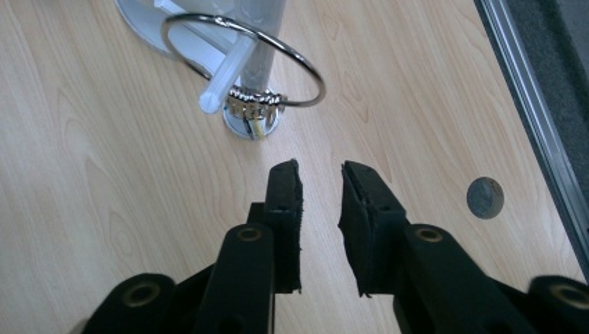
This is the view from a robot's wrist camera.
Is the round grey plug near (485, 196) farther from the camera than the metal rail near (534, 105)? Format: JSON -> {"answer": false}
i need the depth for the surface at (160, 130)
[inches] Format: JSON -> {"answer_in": 11.8}
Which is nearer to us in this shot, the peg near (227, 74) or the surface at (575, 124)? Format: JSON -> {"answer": "peg near (227, 74)"}
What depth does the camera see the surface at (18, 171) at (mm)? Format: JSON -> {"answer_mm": 277}
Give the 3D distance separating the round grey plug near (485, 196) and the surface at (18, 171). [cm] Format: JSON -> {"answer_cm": 48.9}
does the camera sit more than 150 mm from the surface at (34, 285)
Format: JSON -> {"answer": true}
